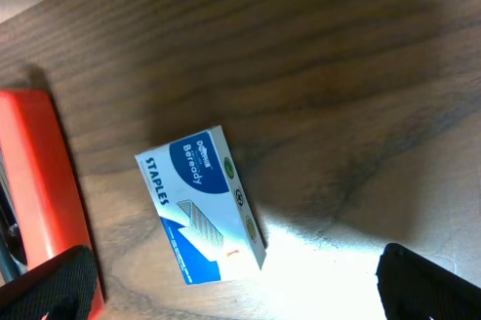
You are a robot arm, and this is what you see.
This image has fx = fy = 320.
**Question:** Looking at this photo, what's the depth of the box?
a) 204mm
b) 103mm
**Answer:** b) 103mm

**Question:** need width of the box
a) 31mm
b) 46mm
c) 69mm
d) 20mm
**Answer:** a) 31mm

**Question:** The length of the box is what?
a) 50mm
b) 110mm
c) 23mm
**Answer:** a) 50mm

